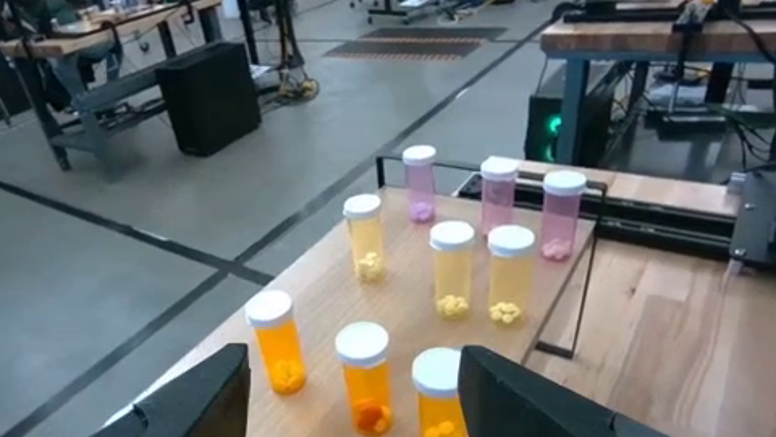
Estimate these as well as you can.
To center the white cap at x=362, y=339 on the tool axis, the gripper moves 0.01 meters to the right and 0.06 meters down.
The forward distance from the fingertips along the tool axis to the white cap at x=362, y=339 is 0.13 meters.
